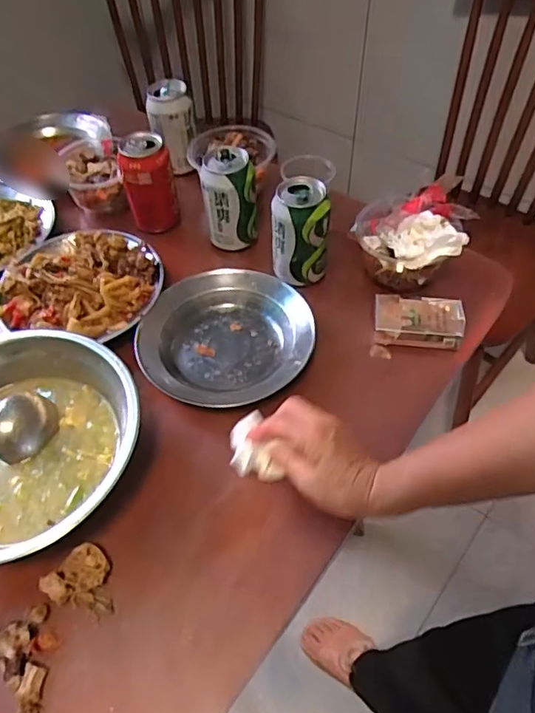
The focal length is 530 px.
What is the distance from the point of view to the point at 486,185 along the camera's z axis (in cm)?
133.3

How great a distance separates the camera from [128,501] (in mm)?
484

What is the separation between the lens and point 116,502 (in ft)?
1.585

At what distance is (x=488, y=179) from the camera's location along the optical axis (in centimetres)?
132.1

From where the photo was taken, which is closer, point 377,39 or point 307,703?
point 307,703

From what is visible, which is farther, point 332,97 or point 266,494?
point 332,97

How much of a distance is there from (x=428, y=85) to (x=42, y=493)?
53.62 inches

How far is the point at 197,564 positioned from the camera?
450 millimetres

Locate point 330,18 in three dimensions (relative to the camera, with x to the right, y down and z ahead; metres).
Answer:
(0.154, -0.828, 1.328)

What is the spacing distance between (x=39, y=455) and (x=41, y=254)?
10.44 inches

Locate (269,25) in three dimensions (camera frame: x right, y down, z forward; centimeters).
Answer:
(0.4, -86.5, 141.3)

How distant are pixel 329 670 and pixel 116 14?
63.92 inches

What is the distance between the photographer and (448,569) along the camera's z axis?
1.146m

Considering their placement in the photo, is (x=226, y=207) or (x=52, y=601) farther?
(x=226, y=207)

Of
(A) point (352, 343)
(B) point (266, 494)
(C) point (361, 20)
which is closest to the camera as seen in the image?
(B) point (266, 494)

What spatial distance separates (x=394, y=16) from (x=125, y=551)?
1.317 meters

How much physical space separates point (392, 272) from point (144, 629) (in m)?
0.450

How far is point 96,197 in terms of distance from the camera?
720mm

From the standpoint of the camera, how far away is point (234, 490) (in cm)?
49.5

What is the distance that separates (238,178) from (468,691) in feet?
2.037

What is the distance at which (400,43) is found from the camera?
131.4 cm

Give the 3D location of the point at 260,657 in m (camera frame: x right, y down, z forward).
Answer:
(-0.006, 0.234, 0.400)

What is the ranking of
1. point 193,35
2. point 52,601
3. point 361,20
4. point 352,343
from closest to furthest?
point 52,601, point 352,343, point 361,20, point 193,35
